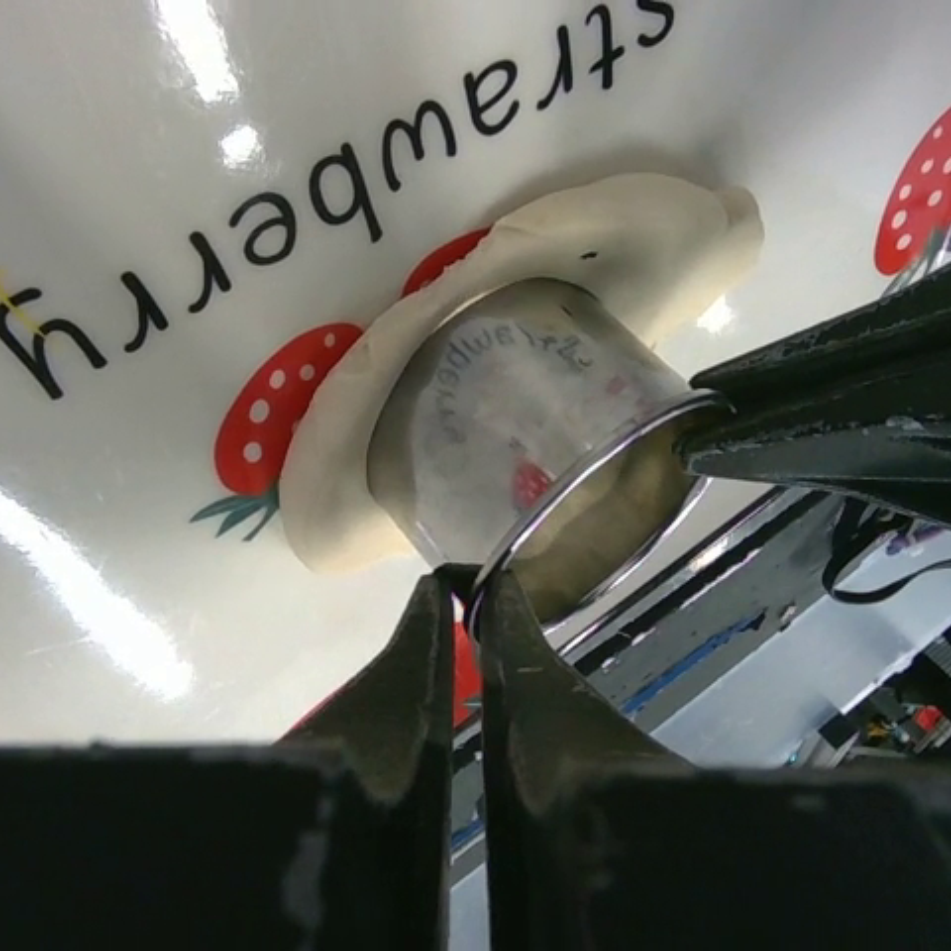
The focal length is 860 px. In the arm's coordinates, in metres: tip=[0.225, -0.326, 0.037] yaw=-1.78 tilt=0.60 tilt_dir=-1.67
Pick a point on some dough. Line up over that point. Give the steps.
Dough: at (668, 236)
Spot straight below the gripper: (409, 511)
Error right in the picture ≈ 0.055 m
Error up in the picture ≈ 0.041 m
Picture right, in the arm's axes = (cos(yaw), sin(yaw)) = (cos(-1.78), sin(-1.78)) = (-0.208, -0.978)
Picture up, in the arm's axes = (-sin(yaw), cos(yaw)) = (0.978, -0.208)
Move = error right × picture right + error up × picture up = 0.055 × (-0.208, -0.978) + 0.041 × (0.978, -0.208) = (0.029, -0.062) m
Goal = tip + move = (0.225, -0.326) + (0.029, -0.062) = (0.254, -0.388) m
Distance to move = √(0.029² + (-0.062)²) = 0.068 m
Lined up before moving (within 0.02 m)? 0.068 ≥ 0.02, so no
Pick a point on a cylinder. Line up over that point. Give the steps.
Cylinder: at (528, 480)
Spot straight below the gripper: (409, 511)
Error right in the picture ≈ 0.009 m
Error up in the picture ≈ 0.026 m
Picture right, in the arm's axes = (cos(yaw), sin(yaw)) = (cos(-1.78), sin(-1.78)) = (-0.208, -0.978)
Picture up, in the arm's axes = (-sin(yaw), cos(yaw)) = (0.978, -0.208)
Move = error right × picture right + error up × picture up = 0.009 × (-0.208, -0.978) + 0.026 × (0.978, -0.208) = (0.024, -0.014) m
Goal = tip + move = (0.225, -0.326) + (0.024, -0.014) = (0.249, -0.340) m
Distance to move = √(0.024² + (-0.014)²) = 0.028 m
Lined up before moving (within 0.02 m)? 0.028 ≥ 0.02, so no
